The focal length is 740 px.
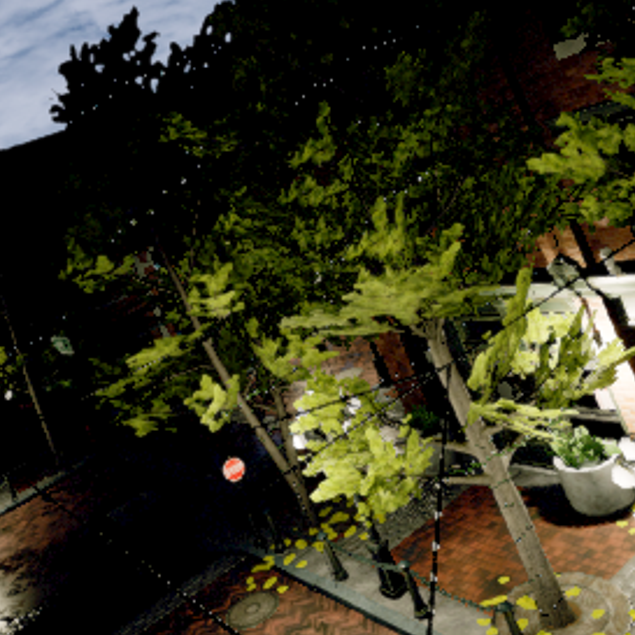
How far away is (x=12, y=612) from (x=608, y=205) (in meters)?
16.3

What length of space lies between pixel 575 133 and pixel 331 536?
35.6 feet

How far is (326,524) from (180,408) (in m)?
12.9

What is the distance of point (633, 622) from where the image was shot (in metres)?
11.9

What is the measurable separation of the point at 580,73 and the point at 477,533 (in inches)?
320

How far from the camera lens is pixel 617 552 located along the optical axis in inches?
525

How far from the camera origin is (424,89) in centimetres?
972

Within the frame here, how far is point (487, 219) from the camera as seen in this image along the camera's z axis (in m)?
10.7

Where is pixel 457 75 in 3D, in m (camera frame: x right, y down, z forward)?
(1.85, -3.32, 10.16)

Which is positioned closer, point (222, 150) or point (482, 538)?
point (222, 150)

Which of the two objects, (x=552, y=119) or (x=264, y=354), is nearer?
(x=552, y=119)

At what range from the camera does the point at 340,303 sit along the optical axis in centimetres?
1122

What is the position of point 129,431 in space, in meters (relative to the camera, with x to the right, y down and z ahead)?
(-7.10, 4.04, 28.10)

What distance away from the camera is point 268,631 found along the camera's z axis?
14.4m

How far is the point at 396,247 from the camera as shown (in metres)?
8.85

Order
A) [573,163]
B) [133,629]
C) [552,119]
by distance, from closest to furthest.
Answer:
[573,163] → [552,119] → [133,629]

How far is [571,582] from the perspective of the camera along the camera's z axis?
12.9 meters

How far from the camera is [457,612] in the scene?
13.1 metres

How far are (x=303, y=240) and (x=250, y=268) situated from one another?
20.0ft

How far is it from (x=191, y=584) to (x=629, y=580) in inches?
325

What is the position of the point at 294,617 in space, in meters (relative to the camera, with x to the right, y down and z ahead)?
(-0.60, 5.03, 14.56)

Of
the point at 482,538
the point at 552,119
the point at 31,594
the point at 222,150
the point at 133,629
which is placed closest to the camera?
the point at 222,150

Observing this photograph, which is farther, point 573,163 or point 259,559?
point 259,559
